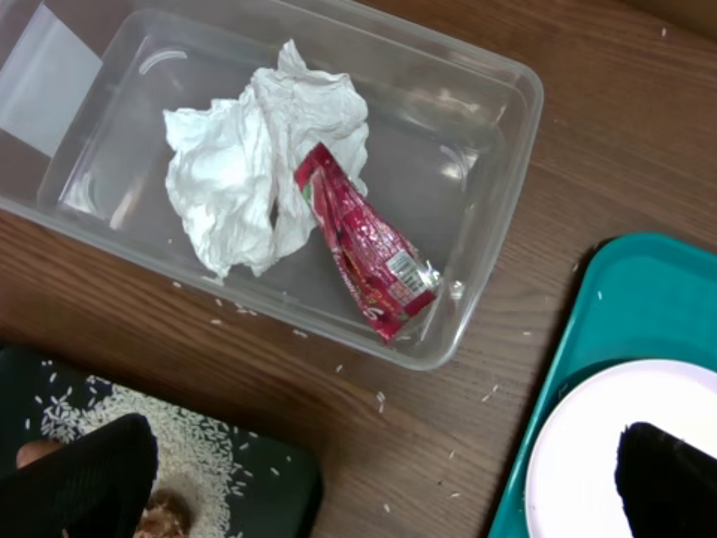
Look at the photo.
Report the depth value at the crumpled napkin at <245, 171>. 14 in
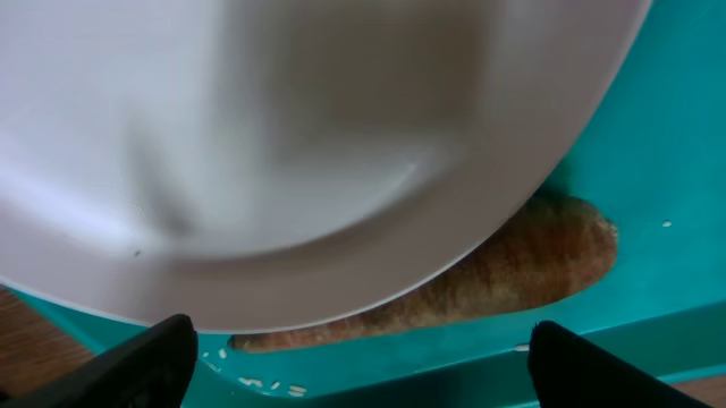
Report the depth value at the surface at <697, 78>. 3 in
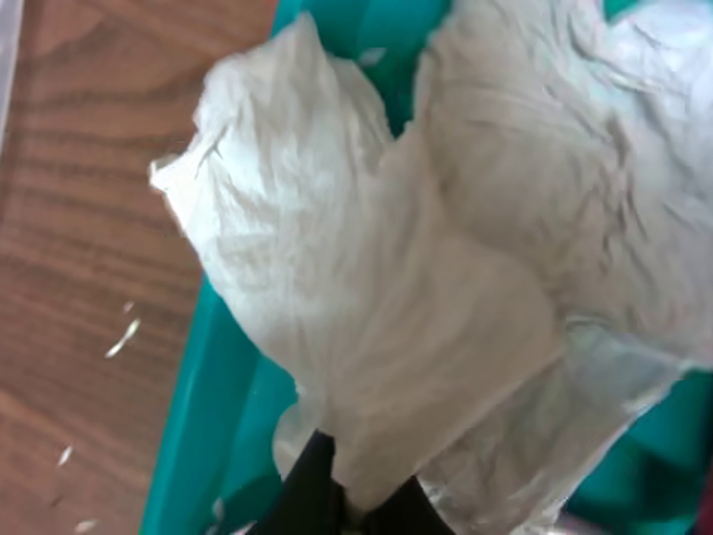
Report the depth value at the crumpled white napkin at <471, 281>. 4 in
